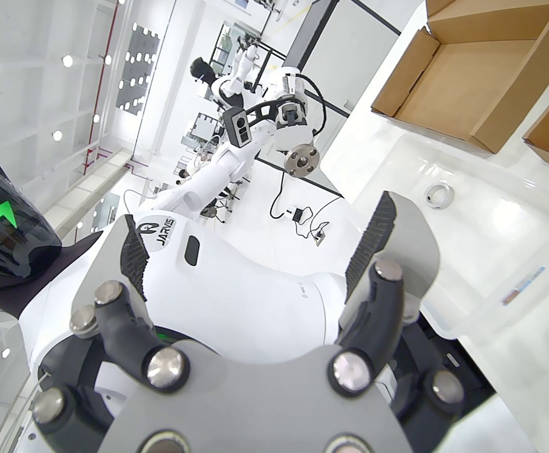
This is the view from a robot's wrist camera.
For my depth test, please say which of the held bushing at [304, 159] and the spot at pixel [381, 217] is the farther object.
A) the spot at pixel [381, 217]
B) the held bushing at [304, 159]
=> B
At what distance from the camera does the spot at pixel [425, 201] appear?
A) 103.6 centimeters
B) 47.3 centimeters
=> B
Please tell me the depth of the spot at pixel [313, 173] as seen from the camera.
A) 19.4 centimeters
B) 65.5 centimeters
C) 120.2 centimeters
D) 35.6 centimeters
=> C
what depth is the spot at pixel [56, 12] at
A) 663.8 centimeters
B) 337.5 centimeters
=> B
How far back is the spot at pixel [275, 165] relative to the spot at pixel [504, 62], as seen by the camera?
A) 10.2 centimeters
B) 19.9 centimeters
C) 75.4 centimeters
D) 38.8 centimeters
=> C
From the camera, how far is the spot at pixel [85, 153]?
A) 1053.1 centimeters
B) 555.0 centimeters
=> B
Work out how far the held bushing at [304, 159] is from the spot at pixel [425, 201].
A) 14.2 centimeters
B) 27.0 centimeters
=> B
